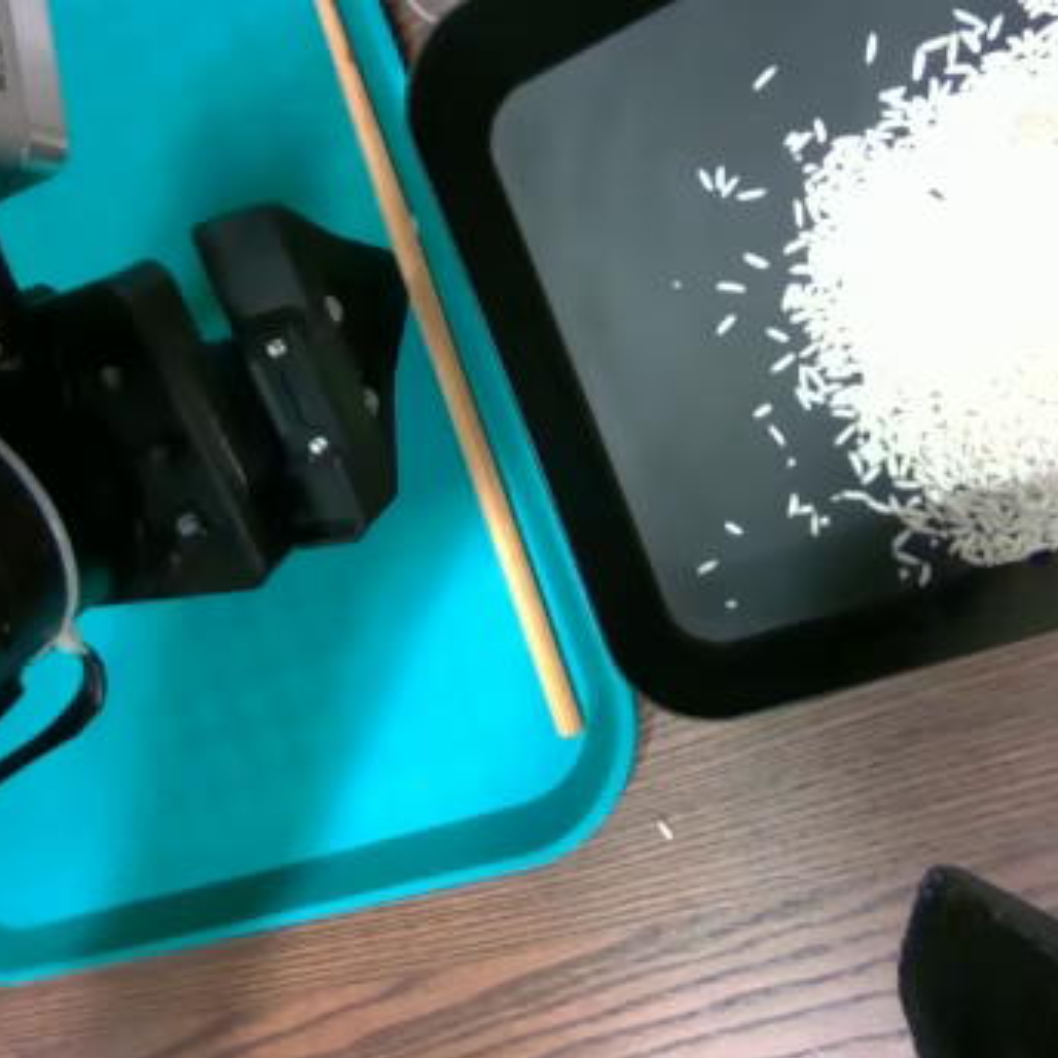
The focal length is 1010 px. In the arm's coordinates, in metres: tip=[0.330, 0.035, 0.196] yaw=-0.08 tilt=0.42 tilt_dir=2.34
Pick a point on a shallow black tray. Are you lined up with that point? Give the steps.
Shallow black tray: at (680, 667)
Going straight down, the gripper lands at: (651, 570)
Error right in the image ≈ 0.009 m
Error up in the image ≈ -0.026 m
Image right, in the arm's axes = (cos(yaw), sin(yaw)) = (cos(-0.08), sin(-0.08)) = (0.997, -0.080)
Image up, in the arm's axes = (-sin(yaw), cos(yaw)) = (0.080, 0.997)
Move = error right * image right + error up * image up = 0.009 * (0.997, -0.080) + (-0.026) * (0.080, 0.997) = (0.007, -0.027) m
Target = tip + move = (0.330, 0.035) + (0.007, -0.027) = (0.337, 0.008) m
Length of the move = sqrt(0.007^2 + (-0.027)^2) = 0.028 m
Lined up (within 0.02 m)? 0.028 >= 0.02, so no
